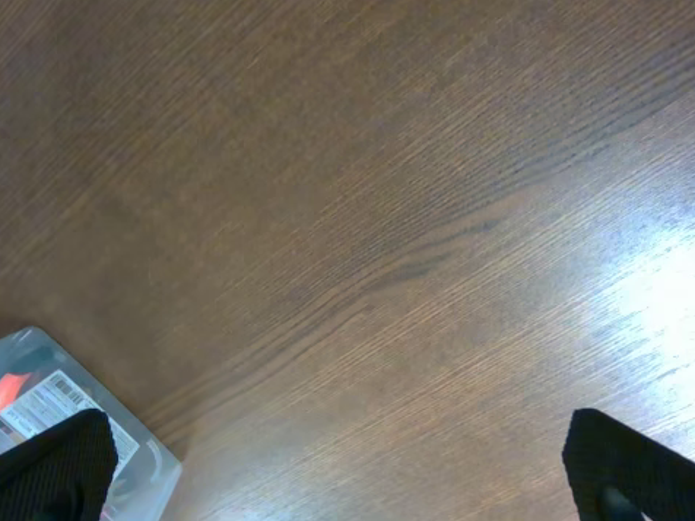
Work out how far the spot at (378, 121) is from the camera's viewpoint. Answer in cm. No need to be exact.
29cm.
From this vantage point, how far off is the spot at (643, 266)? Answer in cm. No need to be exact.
30cm.
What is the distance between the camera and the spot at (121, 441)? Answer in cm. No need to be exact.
33cm.
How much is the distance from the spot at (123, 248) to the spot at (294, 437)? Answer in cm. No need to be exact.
19cm.
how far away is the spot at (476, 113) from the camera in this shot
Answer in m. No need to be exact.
0.28m.
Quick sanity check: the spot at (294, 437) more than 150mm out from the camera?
Yes.
